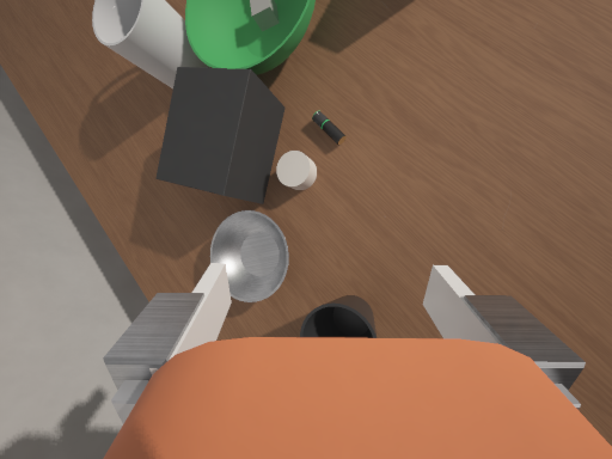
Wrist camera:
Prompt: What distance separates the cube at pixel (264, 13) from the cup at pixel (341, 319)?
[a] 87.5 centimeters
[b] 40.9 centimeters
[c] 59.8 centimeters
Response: b

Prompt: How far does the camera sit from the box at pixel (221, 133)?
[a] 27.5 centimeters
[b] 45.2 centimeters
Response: a

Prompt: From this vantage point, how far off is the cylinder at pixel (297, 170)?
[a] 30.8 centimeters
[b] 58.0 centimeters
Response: a

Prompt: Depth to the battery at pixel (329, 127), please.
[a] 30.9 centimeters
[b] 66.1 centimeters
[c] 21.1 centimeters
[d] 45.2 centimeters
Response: a

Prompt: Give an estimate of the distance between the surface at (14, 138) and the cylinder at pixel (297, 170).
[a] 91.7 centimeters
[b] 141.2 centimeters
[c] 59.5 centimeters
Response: a

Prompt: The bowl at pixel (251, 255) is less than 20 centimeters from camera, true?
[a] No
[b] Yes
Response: a

